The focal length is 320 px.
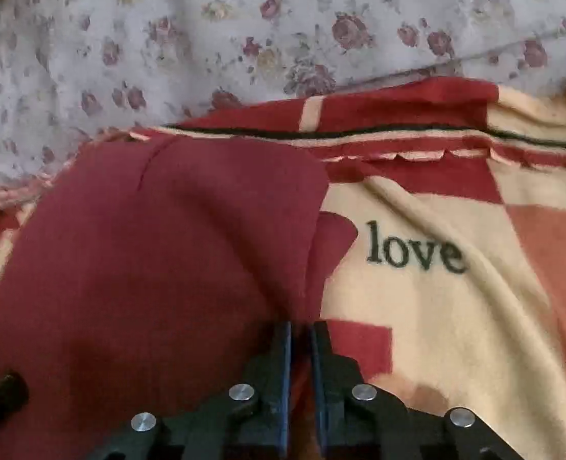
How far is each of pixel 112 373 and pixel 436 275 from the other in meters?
0.15

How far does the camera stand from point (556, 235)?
0.429 ft

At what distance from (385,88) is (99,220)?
19.9 cm

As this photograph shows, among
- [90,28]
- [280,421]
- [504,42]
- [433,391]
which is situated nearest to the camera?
[280,421]

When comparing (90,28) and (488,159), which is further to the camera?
(90,28)

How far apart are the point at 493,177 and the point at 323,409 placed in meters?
0.19

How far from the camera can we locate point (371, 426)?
6.4cm

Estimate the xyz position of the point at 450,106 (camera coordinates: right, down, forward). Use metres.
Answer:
(0.117, -0.090, 0.188)

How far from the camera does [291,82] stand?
0.22 metres

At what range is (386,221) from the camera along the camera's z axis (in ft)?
0.54

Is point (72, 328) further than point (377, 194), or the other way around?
point (377, 194)

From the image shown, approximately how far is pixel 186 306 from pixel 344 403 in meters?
0.07

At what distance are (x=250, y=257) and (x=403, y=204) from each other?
0.315 feet

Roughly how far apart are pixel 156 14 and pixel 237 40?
0.285 ft

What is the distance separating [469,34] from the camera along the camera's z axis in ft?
0.56

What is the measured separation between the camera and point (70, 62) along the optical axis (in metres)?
0.24

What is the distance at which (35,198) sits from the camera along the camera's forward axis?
1.051 feet

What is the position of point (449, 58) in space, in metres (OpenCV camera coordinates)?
(0.120, -0.129, 0.183)

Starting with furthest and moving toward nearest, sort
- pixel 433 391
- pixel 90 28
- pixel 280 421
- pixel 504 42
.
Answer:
pixel 90 28 > pixel 504 42 > pixel 433 391 > pixel 280 421

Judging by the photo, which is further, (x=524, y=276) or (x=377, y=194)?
(x=377, y=194)

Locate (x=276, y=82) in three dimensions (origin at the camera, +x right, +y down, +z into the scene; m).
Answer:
(-0.006, -0.114, 0.224)

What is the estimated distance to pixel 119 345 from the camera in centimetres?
10.4

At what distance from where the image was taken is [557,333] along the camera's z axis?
95 millimetres
